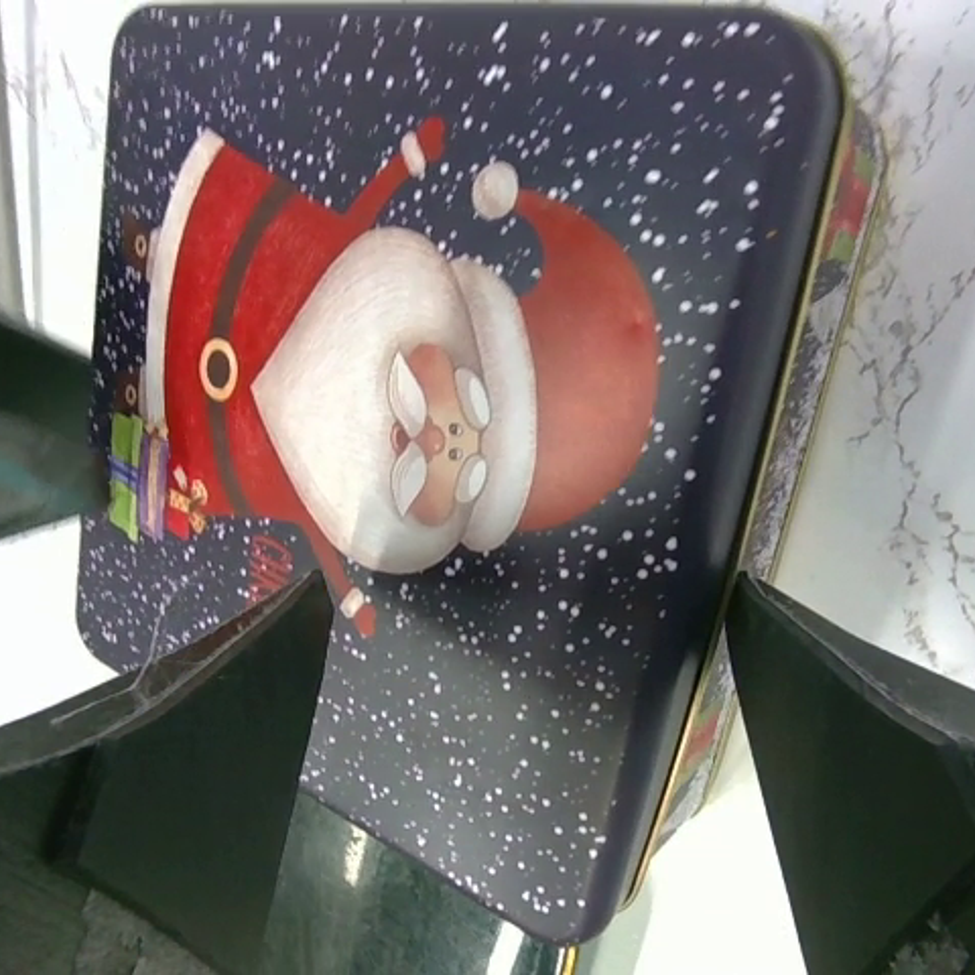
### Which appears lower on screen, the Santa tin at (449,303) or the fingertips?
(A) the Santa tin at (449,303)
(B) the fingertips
B

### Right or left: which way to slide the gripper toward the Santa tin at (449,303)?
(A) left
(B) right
A

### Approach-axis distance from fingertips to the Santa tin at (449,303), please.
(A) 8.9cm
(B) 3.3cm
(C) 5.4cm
B

